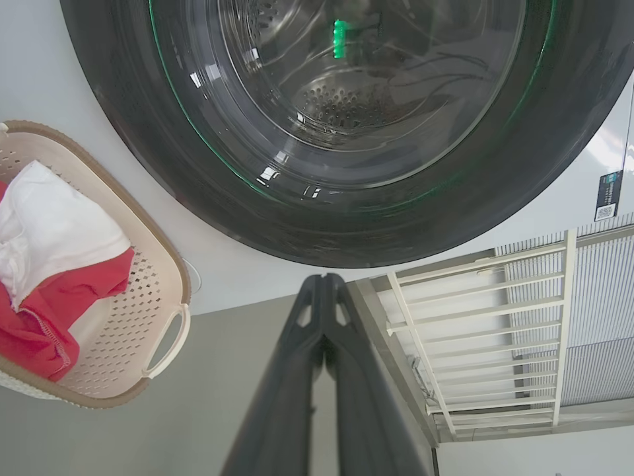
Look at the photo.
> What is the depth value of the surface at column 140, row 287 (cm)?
About 46.7 centimetres.
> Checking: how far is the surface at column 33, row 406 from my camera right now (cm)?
About 37.3 centimetres from the camera.
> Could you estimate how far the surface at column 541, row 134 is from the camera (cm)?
28.3 centimetres.
